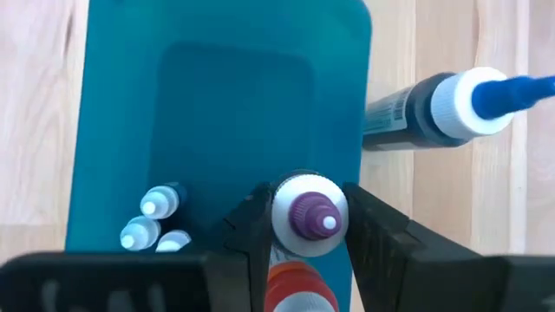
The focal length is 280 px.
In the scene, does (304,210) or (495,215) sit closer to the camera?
(304,210)

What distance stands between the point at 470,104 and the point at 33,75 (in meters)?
0.244

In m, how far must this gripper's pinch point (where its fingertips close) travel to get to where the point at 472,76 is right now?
0.088

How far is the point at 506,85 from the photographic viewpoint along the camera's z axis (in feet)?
0.340

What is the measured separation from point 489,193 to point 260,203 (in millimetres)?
220

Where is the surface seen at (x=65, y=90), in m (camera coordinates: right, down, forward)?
(-0.136, -0.043, 0.178)

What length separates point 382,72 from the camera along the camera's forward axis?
208mm

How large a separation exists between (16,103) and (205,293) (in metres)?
0.214

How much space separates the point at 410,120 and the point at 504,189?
5.81 inches

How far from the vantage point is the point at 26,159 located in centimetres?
17.5

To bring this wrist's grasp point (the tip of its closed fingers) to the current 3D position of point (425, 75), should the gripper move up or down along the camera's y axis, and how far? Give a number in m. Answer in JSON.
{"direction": "up", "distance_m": 0.080}

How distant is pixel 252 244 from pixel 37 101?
19.1 centimetres

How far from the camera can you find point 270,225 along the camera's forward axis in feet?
0.301

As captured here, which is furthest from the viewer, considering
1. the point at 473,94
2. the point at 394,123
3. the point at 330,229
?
the point at 394,123

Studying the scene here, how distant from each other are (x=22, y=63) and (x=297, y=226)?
0.204 meters

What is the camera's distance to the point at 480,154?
0.218 meters

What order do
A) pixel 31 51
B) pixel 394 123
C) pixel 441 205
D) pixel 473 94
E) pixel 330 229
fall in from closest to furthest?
pixel 330 229, pixel 473 94, pixel 394 123, pixel 31 51, pixel 441 205

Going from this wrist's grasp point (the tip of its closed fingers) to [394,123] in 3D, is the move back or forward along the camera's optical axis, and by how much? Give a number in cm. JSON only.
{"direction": "forward", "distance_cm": 4.7}

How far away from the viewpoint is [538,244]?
0.224 metres

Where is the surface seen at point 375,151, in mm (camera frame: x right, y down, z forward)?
(70, -4, 203)

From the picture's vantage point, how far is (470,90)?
11.6 centimetres

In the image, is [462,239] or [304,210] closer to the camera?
[304,210]

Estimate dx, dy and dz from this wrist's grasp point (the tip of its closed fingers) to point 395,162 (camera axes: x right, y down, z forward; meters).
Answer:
(0.077, -0.014, 0.099)

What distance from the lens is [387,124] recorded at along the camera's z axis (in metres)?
0.163

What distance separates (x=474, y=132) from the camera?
0.380 ft

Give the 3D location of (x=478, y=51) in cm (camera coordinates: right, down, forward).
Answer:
(15.8, -8.3, 21.9)

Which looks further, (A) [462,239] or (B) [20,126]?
(A) [462,239]
